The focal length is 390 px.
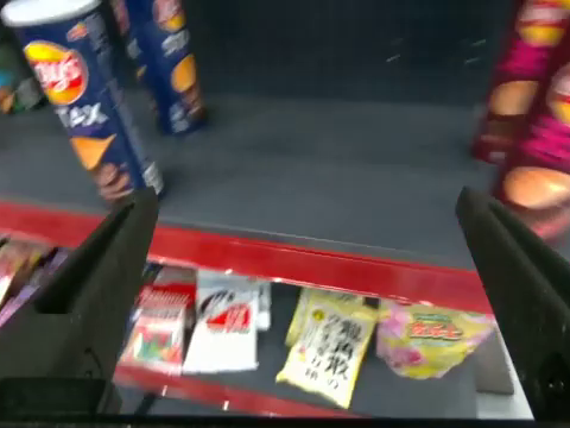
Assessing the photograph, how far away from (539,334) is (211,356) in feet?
2.315

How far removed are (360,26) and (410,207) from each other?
0.266m

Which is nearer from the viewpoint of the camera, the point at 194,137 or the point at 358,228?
the point at 358,228

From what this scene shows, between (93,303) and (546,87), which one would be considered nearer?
(93,303)

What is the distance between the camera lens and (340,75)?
56.3 cm

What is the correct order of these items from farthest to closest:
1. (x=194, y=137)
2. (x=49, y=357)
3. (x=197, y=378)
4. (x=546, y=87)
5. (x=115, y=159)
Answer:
(x=197, y=378), (x=194, y=137), (x=115, y=159), (x=546, y=87), (x=49, y=357)

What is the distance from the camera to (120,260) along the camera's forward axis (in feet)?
0.328

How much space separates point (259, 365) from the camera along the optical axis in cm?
72.0

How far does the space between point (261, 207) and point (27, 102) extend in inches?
18.48

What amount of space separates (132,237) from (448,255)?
12.13 inches

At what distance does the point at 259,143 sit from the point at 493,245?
422 mm

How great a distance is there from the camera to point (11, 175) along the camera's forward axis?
503 mm

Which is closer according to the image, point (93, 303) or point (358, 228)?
point (93, 303)

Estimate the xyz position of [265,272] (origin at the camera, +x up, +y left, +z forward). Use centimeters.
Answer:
(-5.8, 1.9, 38.6)

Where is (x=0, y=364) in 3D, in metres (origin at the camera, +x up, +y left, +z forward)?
(-0.026, 0.050, 0.067)

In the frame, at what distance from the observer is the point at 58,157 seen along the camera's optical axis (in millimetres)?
528

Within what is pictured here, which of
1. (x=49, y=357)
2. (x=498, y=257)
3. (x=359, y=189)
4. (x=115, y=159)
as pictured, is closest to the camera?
(x=49, y=357)

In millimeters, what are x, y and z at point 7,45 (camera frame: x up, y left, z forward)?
(249, 410, 571)

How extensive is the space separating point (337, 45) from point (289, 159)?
0.187 metres

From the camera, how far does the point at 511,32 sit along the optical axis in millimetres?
358

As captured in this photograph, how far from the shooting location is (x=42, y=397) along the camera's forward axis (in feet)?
0.211

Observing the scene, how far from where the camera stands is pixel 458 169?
44.1cm

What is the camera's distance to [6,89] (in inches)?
23.33
